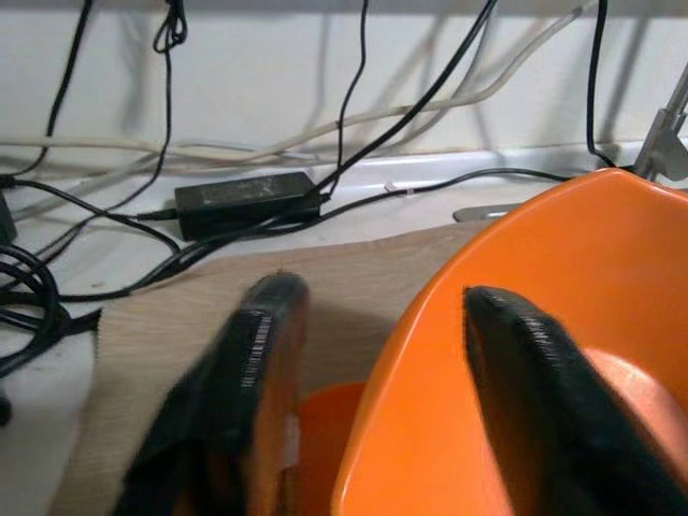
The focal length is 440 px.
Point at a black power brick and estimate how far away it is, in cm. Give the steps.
Location: (226, 206)
Edge pixels: (176, 215), (320, 195)
Size in the image = √((320 - 176)² + (215 - 195)²) = 145 px
True size ≈ 13.6 cm
Depth = focal length · true size / size in the image = 440 · 13.6 / 145 = 41.3 cm
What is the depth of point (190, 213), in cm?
39.8
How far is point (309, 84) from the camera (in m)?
0.426
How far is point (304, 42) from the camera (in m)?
0.407
